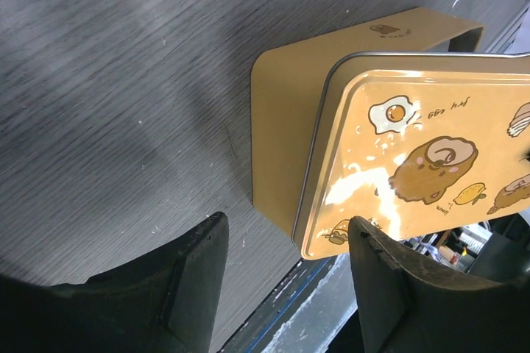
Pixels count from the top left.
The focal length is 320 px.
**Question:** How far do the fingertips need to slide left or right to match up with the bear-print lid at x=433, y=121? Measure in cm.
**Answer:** 6.2 cm to the right, approximately.

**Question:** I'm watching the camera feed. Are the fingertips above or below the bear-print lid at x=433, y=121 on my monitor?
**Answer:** The fingertips appear below the bear-print lid at x=433, y=121 in the image.

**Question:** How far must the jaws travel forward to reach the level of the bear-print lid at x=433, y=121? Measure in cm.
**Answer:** Roughly 2.2 cm ahead of the tips.

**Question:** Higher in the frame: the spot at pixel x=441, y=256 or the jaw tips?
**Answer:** The jaw tips are higher in the frame.

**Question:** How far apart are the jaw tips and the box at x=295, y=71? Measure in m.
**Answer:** 0.066 m in a straight line.

